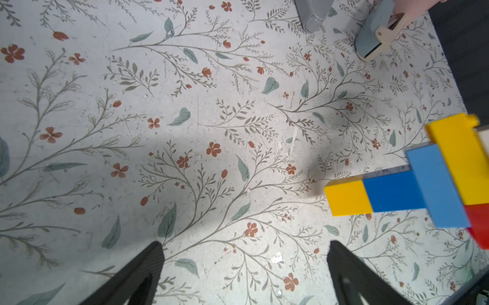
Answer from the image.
Prompt: How far must I translate sideways so my jaws align with the yellow brick at [345, 191], in inches? A rough figure will do.
Response: right 4 inches

Prompt: Quick check: fingertips to the yellow brick at [345, 191], along the approach axis, how far, in inches? A rough figure will do.
Response: 3 inches

Prompt: I'd like the distance from the camera to the blue toy block at [393, 189]. I need it in inches. A rough figure will do.
Response: 6 inches

